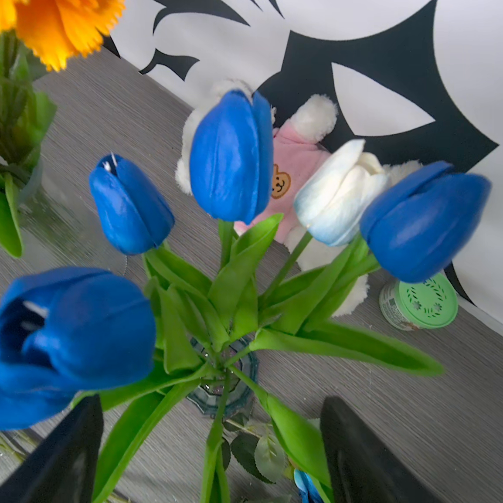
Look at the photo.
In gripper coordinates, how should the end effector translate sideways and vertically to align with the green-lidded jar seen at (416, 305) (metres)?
To line the gripper up with the green-lidded jar seen at (416, 305) in its own frame, it should move 0.223 m to the right and 0.126 m down.
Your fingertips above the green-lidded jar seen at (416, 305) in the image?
No.
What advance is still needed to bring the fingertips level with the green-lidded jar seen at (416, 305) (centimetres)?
Measured along the approach axis, the fingertips are short of the green-lidded jar seen at (416, 305) by 21.5 cm.
